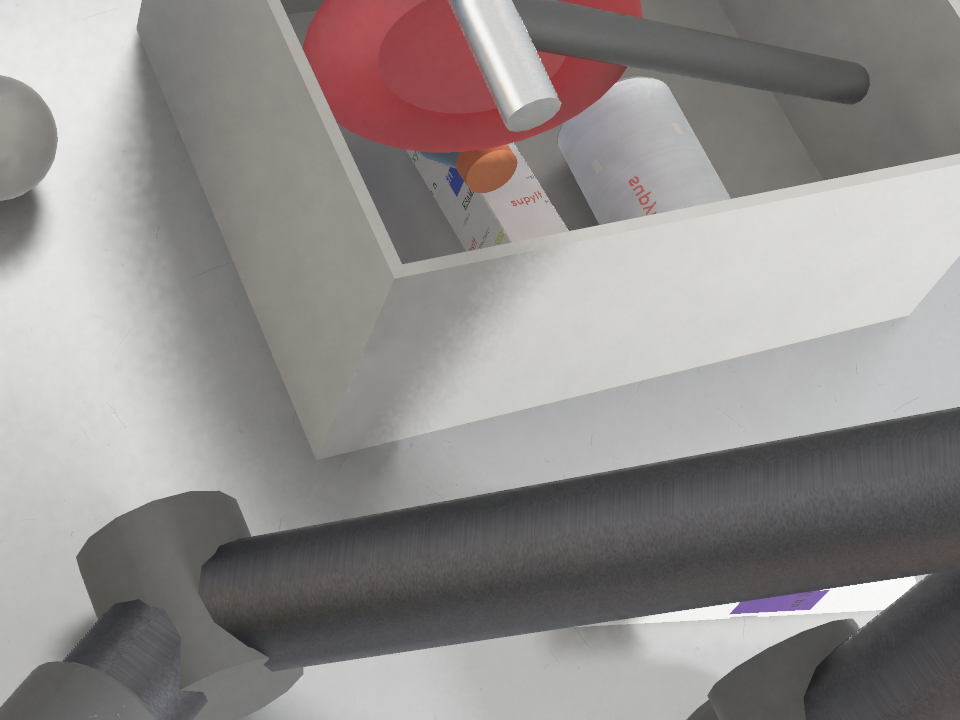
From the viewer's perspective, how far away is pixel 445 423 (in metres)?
1.004

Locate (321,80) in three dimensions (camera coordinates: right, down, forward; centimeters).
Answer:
(-8.3, -14.6, 97.5)

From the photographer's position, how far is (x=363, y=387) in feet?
3.033

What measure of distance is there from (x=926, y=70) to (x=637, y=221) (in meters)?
0.278

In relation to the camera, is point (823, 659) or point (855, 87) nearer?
point (823, 659)

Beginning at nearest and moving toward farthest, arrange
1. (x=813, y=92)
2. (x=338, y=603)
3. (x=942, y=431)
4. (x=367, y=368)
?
(x=942, y=431)
(x=338, y=603)
(x=367, y=368)
(x=813, y=92)

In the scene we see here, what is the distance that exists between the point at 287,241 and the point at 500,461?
170 mm

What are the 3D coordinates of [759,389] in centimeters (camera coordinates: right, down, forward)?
(16.3, 1.7, 108.6)

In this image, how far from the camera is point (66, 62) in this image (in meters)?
1.070

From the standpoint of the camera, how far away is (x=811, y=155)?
119.4cm

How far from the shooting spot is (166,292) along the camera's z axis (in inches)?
39.60

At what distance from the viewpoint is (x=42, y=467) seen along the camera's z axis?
0.930m

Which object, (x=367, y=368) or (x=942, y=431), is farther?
(x=367, y=368)

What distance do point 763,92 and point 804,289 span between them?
216mm

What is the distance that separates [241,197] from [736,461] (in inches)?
14.67

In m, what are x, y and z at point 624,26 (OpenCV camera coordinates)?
(0.070, -0.162, 0.906)

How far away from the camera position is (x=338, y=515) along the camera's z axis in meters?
0.963

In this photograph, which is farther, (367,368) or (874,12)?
(874,12)

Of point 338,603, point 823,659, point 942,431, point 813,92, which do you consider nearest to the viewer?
point 942,431

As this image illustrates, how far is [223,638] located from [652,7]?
23.38 inches

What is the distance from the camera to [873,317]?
1.129 meters

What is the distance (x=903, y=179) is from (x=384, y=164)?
30.3 centimetres

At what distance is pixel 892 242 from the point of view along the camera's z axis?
1.040 meters
